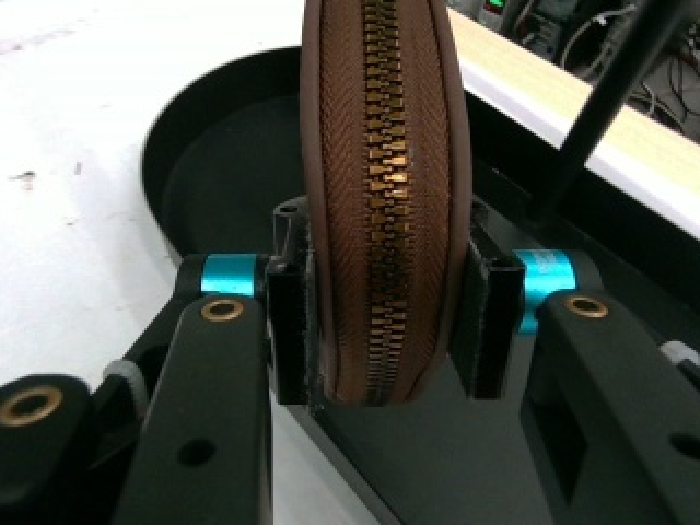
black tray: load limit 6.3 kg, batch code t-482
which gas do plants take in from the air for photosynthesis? carbon dioxide
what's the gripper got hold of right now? a brown zip-up pouch
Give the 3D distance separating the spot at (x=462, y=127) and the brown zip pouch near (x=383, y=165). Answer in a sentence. The brown zip pouch near (x=383, y=165) lies at a distance from the spot at (x=462, y=127) of about 1.7 centimetres.
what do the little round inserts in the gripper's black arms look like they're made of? they look like they're made of a brassy metal.
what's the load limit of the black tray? the black tray's load limit is 6.3 kg.
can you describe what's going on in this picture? a black gripper with shiny teal parts is gripping a brown, rounded pouch with a brass-coloured zip. behind and below it is a black tray on a pale surface. there are some cables and electronics in the top right corner.
